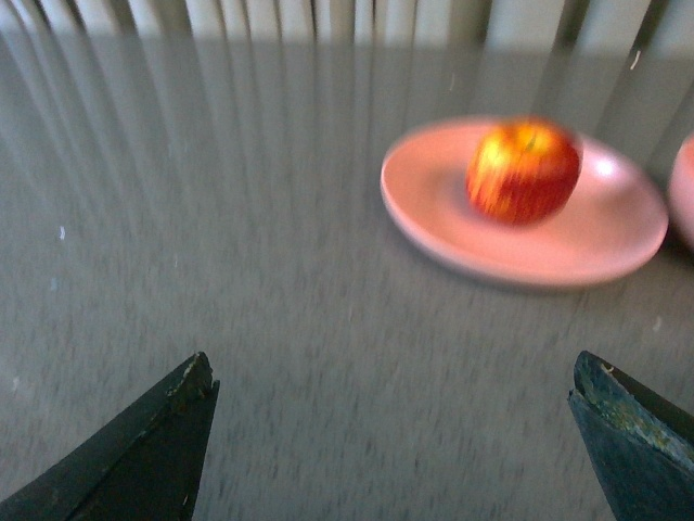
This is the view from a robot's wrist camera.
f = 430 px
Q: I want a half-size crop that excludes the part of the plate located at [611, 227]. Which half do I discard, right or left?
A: right
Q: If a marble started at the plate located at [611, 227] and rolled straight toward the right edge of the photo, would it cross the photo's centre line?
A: no
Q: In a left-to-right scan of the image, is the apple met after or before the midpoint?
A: after
